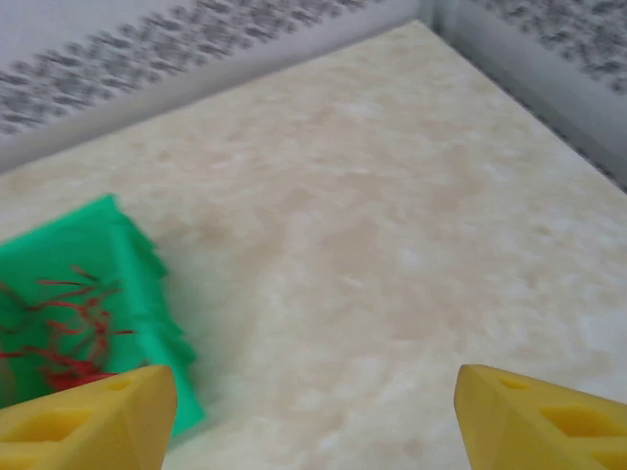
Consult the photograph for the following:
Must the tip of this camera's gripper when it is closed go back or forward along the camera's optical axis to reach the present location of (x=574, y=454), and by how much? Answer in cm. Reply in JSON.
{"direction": "back", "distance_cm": 3.7}

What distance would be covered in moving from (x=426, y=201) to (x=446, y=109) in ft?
0.422

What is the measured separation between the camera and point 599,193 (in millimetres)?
319

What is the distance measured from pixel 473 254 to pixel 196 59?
0.390 metres

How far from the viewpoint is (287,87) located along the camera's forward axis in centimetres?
47.7

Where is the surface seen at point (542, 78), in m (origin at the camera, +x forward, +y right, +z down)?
(0.394, 0.236, -0.166)

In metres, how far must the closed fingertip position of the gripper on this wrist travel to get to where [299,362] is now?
0.196

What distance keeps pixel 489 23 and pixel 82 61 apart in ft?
1.522

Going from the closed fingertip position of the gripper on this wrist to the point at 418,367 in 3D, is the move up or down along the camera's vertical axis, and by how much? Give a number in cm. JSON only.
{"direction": "down", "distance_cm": 5.3}

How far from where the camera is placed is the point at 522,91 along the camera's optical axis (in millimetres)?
422

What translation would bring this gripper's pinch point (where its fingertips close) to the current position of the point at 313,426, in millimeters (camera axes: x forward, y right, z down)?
(162, -1, 89)

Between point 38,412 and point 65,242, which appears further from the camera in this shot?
point 65,242

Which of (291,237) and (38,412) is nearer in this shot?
(38,412)

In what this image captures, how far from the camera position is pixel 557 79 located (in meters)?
0.377

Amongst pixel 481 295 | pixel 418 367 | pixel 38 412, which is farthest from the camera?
pixel 481 295

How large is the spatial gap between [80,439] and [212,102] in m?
0.481

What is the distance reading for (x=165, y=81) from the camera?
0.473 meters

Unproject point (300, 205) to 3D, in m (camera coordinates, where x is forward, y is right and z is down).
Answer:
(0.366, -0.013, -0.032)

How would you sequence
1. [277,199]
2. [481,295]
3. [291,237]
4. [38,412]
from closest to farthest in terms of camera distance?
[38,412] → [481,295] → [291,237] → [277,199]

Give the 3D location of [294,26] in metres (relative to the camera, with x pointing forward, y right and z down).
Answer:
(0.479, -0.024, -0.265)

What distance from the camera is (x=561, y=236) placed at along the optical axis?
303 millimetres

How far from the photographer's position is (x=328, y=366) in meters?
0.276

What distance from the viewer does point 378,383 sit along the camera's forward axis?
0.867 ft

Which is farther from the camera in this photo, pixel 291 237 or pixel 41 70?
pixel 41 70

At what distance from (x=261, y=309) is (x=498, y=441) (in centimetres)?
25.0

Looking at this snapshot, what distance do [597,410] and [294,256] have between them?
0.902ft

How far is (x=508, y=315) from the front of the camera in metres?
0.275
